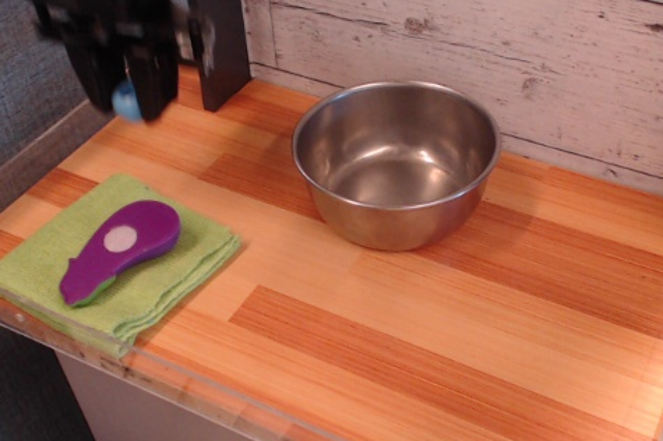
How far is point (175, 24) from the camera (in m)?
0.424
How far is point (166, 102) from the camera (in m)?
0.477
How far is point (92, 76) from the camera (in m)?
0.461
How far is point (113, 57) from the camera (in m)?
0.475
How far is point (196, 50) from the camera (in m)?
0.437
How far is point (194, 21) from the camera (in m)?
0.426
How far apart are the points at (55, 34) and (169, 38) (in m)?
0.068
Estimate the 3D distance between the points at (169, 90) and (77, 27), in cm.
5.8
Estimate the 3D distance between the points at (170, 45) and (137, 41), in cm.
1.8
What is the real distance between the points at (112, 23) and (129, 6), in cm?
1.2
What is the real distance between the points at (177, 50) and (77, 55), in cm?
5.8
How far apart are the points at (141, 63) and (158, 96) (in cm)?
2.2
